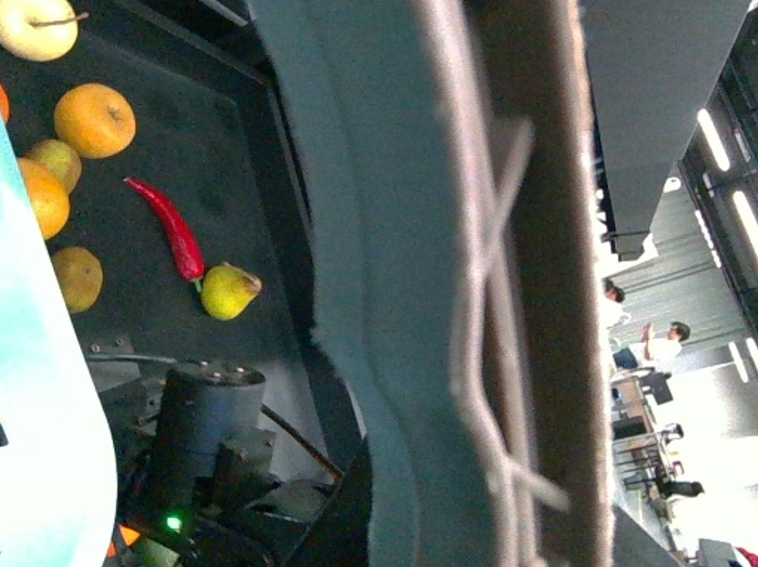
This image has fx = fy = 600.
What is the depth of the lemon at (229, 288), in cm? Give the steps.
Physical size ≈ 6.8 cm
Opposite edges: (213, 317), (240, 269)
Size in the image = √((240 - 213)² + (317 - 269)²) = 55 px
Distance from the camera = focal length × physical size / size in the image = 600 × 6.8 / 55 = 74.2 cm
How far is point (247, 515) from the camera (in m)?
0.347
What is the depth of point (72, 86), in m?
0.659
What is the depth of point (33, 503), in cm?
20.3
